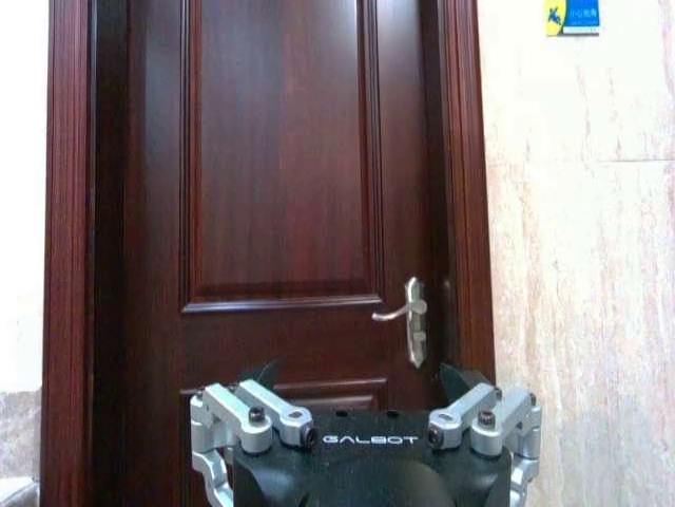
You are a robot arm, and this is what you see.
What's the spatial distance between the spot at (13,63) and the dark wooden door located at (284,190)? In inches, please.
around 21.1in
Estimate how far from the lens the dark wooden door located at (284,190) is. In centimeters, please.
around 77.0cm
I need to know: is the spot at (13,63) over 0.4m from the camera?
yes
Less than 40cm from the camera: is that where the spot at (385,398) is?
no
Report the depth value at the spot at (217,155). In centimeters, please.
around 76.5cm
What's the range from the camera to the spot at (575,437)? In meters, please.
around 0.671m
